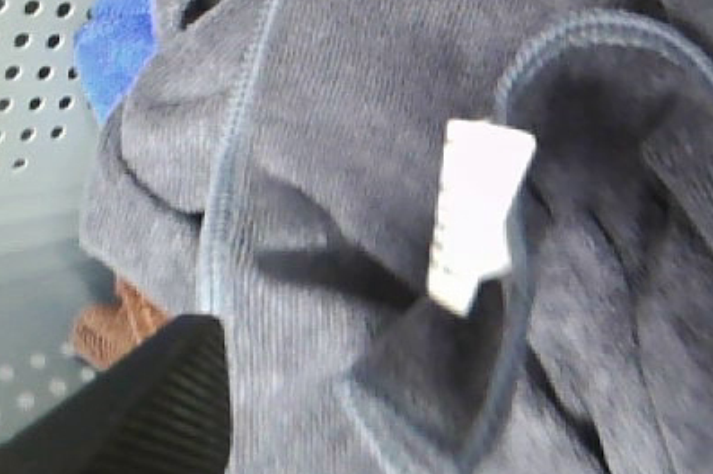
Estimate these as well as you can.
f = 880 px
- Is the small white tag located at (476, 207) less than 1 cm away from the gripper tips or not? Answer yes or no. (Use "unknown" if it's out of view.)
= no
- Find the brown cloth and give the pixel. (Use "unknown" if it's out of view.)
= (117, 327)
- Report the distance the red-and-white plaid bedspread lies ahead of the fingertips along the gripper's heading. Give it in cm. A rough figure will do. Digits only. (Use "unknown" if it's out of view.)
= unknown
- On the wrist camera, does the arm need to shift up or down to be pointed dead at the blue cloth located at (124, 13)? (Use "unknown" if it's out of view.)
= up
